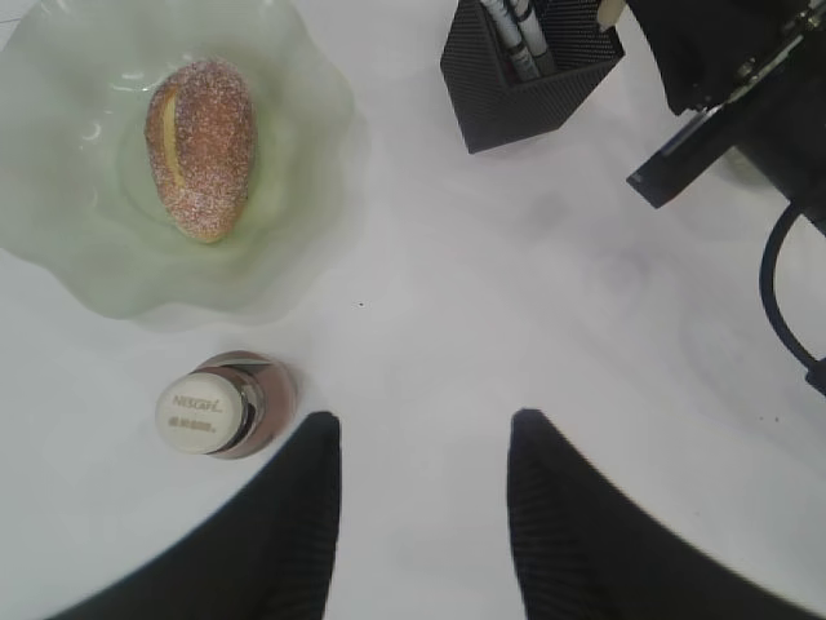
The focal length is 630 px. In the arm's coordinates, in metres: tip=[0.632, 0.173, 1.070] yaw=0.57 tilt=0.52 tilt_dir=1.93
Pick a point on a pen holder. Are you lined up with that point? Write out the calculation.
Pen holder: at (500, 110)
Going straight down, the gripper lands at: (364, 398)
Gap right in the image ~ 0.074 m
Gap up in the image ~ 0.171 m
Image right, in the arm's axes = (cos(yaw), sin(yaw)) = (cos(0.57), sin(0.57)) = (0.842, 0.540)
Image up, in the arm's axes = (-sin(yaw), cos(yaw)) = (-0.540, 0.842)
Move = gap right * image right + gap up * image up = 0.074 * (0.842, 0.540) + 0.171 * (-0.540, 0.842) = (-0.030, 0.184) m
Target = tip + move = (0.632, 0.173) + (-0.030, 0.184) = (0.602, 0.357) m
Distance to move = sqrt((-0.030)**2 + 0.184**2) = 0.186 m
Lined up (within 0.02 m)? 0.186 >= 0.02, so no
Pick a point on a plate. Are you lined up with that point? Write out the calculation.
Plate: at (84, 63)
Going straight down, the gripper lands at: (364, 398)
Gap right in the image ~ -0.183 m
Gap up in the image ~ 0.211 m
Image right, in the arm's axes = (cos(yaw), sin(yaw)) = (cos(0.57), sin(0.57)) = (0.842, 0.540)
Image up, in the arm's axes = (-sin(yaw), cos(yaw)) = (-0.540, 0.842)
Move = gap right * image right + gap up * image up = -0.183 * (0.842, 0.540) + 0.211 * (-0.540, 0.842) = (-0.268, 0.079) m
Target = tip + move = (0.632, 0.173) + (-0.268, 0.079) = (0.364, 0.252) m
Distance to move = sqrt((-0.268)**2 + 0.079**2) = 0.279 m
Lined up (within 0.02 m)? 0.279 >= 0.02, so no
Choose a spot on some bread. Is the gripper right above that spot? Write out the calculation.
Bread: at (199, 132)
Going straight down, the gripper lands at: (364, 398)
Gap right in the image ~ -0.101 m
Gap up in the image ~ 0.154 m
Image right, in the arm's axes = (cos(yaw), sin(yaw)) = (cos(0.57), sin(0.57)) = (0.842, 0.540)
Image up, in the arm's axes = (-sin(yaw), cos(yaw)) = (-0.540, 0.842)
Move = gap right * image right + gap up * image up = -0.101 * (0.842, 0.540) + 0.154 * (-0.540, 0.842) = (-0.168, 0.075) m
Target = tip + move = (0.632, 0.173) + (-0.168, 0.075) = (0.464, 0.248) m
Distance to move = sqrt((-0.168)**2 + 0.075**2) = 0.184 m
Lined up (within 0.02 m)? 0.184 >= 0.02, so no
